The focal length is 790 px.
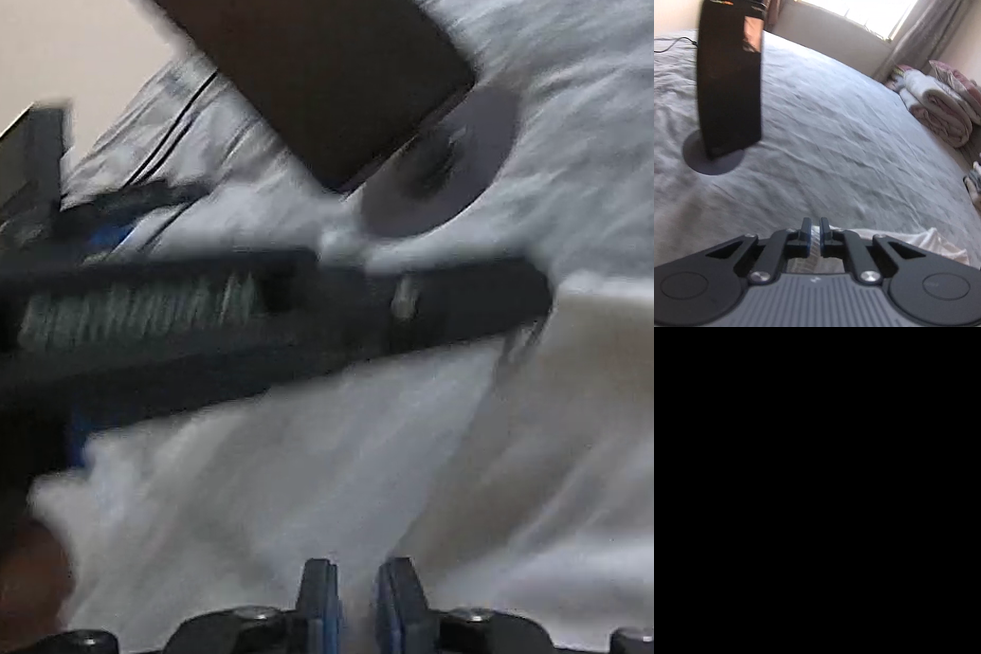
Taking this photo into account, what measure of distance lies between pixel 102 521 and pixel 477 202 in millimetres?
207

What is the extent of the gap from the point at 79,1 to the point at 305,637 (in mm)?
1661

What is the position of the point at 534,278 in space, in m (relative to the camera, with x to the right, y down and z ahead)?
(0.044, -0.010, 0.162)

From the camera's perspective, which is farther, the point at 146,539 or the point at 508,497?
the point at 146,539

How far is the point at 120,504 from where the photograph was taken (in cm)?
32.7

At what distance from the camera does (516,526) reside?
0.176m

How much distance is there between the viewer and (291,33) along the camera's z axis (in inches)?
10.72

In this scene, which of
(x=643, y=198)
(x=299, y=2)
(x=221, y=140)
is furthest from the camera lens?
(x=221, y=140)

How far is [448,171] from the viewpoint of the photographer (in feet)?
1.035

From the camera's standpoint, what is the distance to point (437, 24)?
26.4 centimetres

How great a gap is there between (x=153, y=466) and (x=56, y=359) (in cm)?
23.5

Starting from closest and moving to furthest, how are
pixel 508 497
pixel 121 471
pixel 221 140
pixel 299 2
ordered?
1. pixel 508 497
2. pixel 299 2
3. pixel 121 471
4. pixel 221 140

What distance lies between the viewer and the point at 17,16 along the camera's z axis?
143.9 cm

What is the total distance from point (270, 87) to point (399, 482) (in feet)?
0.495

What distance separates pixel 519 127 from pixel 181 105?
0.534 metres

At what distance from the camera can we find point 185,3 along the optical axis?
275 millimetres

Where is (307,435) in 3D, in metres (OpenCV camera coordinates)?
(-0.007, 0.036, 0.261)

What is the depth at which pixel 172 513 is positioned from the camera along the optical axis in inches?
11.33

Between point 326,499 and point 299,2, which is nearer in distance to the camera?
point 326,499

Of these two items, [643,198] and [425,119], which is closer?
[643,198]

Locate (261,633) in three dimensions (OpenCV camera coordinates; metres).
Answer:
(-0.008, 0.038, 0.092)

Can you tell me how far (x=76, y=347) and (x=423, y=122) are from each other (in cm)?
19.8

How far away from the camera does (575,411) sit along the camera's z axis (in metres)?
0.184
